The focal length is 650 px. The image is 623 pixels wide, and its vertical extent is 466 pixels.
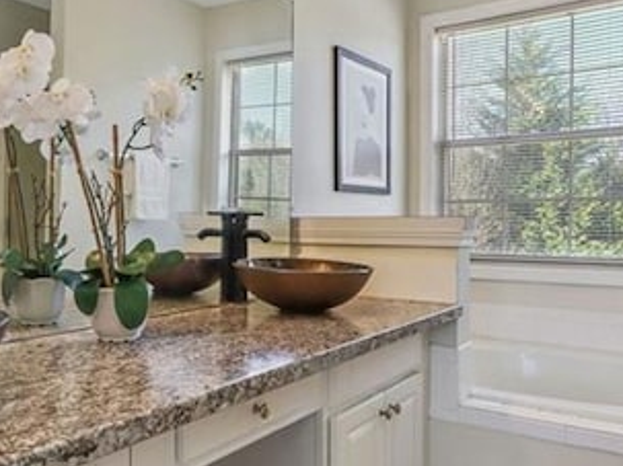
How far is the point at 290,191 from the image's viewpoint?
258 centimetres

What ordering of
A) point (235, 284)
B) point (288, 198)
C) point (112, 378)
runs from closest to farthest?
point (112, 378) → point (235, 284) → point (288, 198)

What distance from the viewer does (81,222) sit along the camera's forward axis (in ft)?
5.05

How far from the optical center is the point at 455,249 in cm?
229

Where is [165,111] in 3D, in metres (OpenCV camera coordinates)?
(-0.37, -0.31, 1.60)

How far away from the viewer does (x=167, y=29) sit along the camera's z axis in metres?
1.91

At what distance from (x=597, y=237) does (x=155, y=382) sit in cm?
269

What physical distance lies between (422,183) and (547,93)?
753mm

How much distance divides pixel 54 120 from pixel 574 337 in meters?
2.67

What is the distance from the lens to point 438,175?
11.9 feet

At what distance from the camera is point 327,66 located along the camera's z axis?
287 cm

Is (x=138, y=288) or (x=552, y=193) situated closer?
(x=138, y=288)

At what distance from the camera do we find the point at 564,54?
11.0 feet

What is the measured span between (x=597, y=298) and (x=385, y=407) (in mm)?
1699

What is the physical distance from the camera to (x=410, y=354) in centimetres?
215

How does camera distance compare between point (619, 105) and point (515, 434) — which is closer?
point (515, 434)

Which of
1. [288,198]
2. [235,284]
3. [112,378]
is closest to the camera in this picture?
[112,378]

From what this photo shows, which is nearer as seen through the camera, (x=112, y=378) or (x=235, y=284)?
(x=112, y=378)

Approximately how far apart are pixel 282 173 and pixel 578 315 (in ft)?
5.37

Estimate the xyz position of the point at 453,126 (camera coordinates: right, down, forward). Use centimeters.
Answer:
(75, -58, 362)

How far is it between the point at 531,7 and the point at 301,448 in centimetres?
263

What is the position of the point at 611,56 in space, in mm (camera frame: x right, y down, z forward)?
(1386, -834, 3236)

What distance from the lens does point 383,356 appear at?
1.93m
